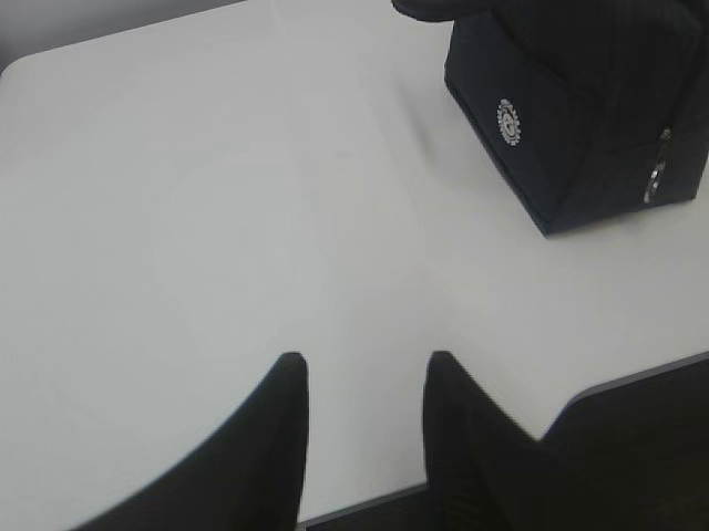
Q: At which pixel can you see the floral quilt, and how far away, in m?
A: I can't find the floral quilt in this picture.
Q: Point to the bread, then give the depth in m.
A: I can't find the bread in this picture.
